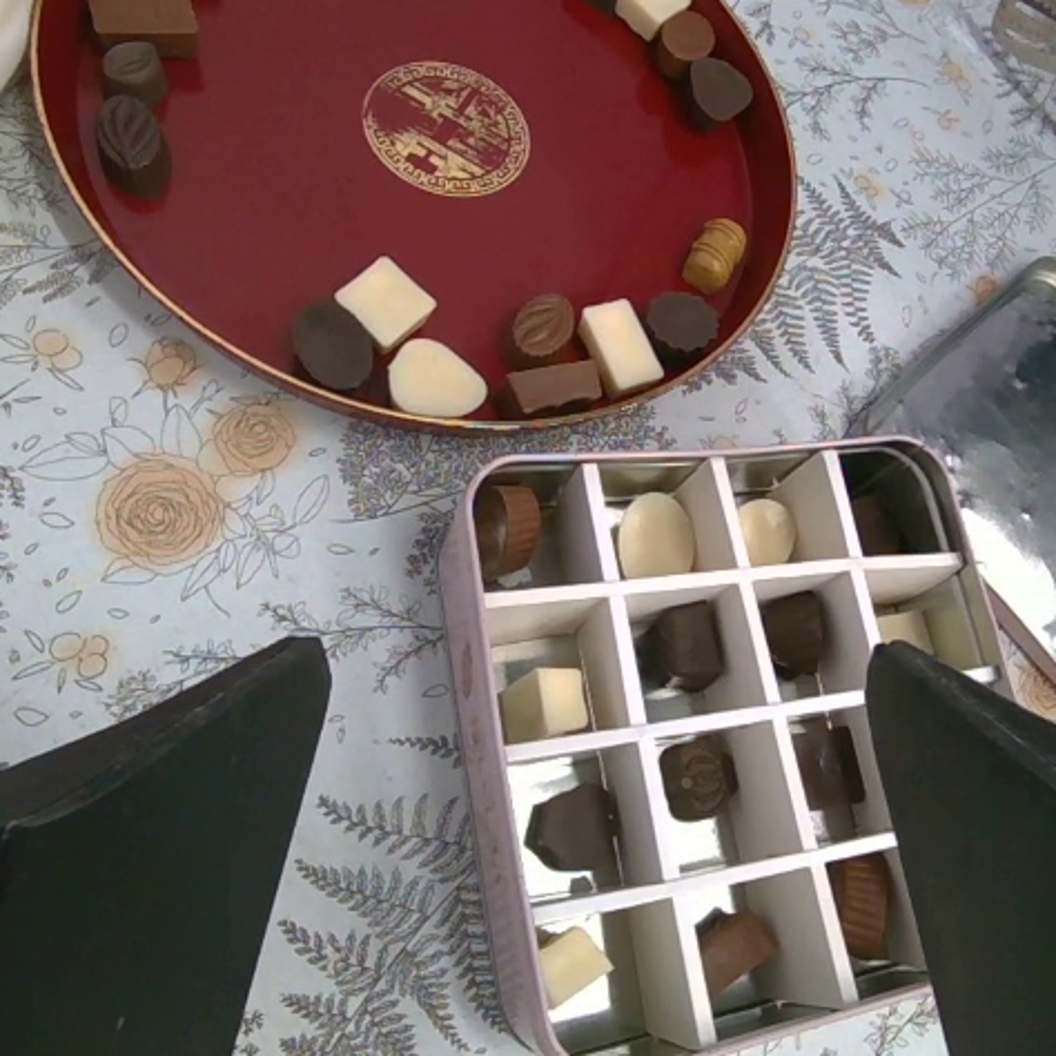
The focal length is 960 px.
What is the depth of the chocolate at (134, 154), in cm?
33.6
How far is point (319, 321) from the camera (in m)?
0.335
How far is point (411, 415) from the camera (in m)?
0.327
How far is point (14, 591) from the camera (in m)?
0.294
